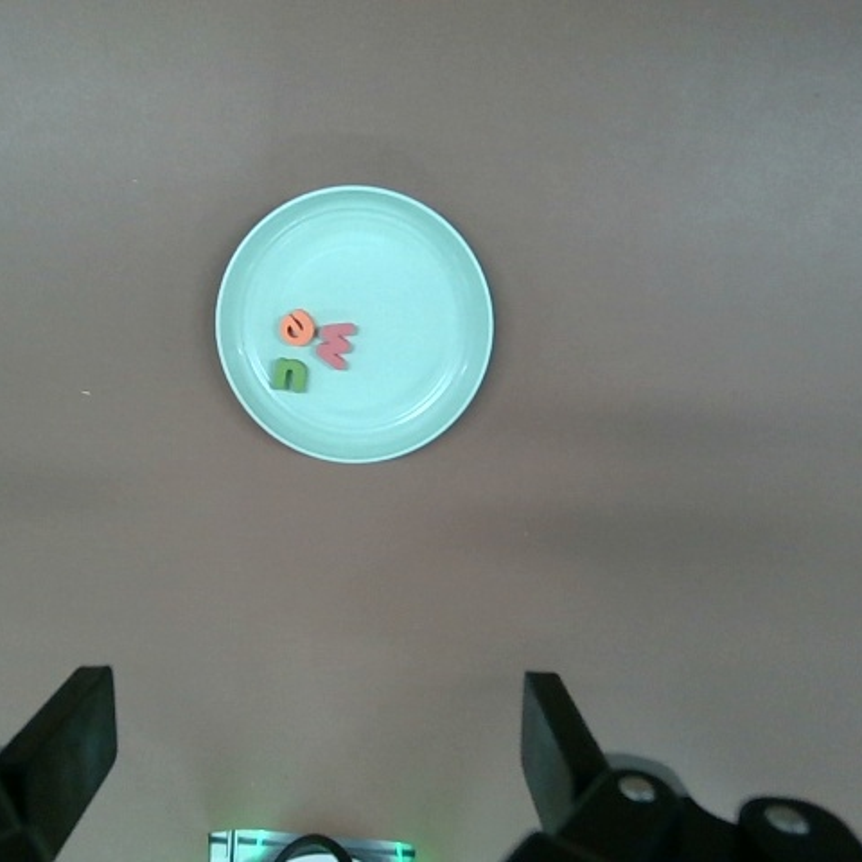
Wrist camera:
(1) how far left or right do the fingers have to go to be in line with the blue plate at (x=360, y=255)
In centimetres, please.
Solution: Right: 0.6 centimeters.
(2) What forward distance along the gripper's pointing direction separates the fingertips from the blue plate at (x=360, y=255)? In centimetres, please.
Solution: About 35.7 centimeters.
